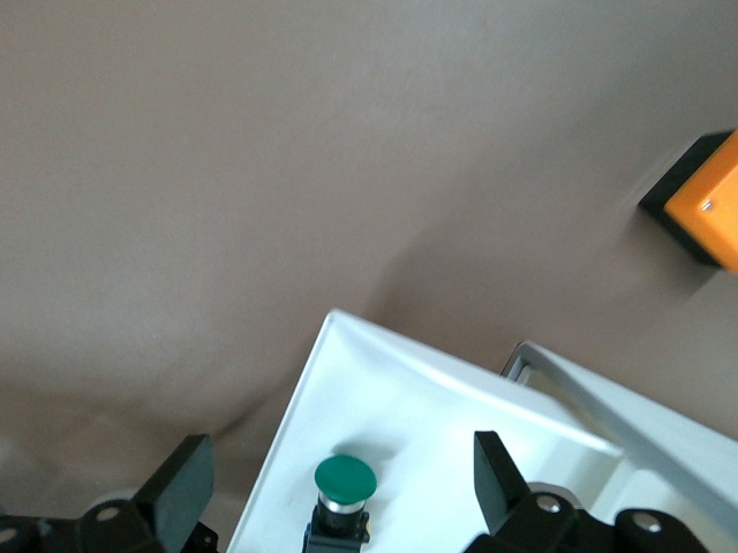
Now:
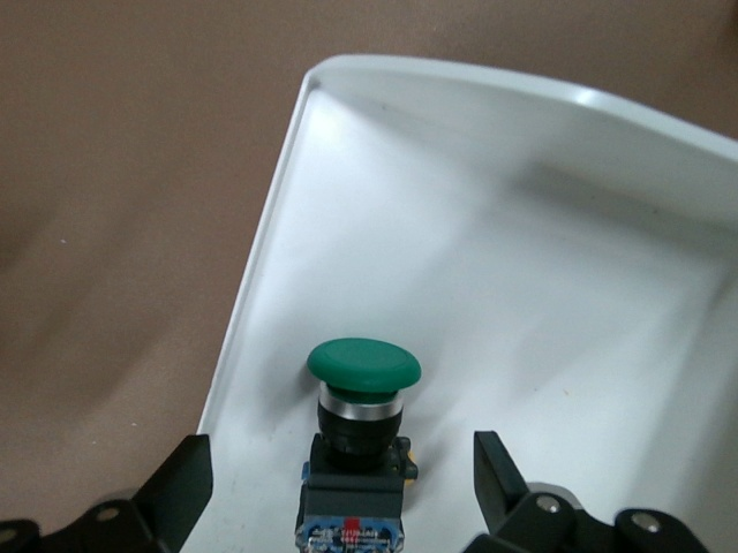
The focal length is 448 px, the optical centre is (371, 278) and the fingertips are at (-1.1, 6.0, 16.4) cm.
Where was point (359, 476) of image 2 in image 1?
[338, 538]
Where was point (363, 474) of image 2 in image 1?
[340, 537]
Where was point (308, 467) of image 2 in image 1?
[309, 527]
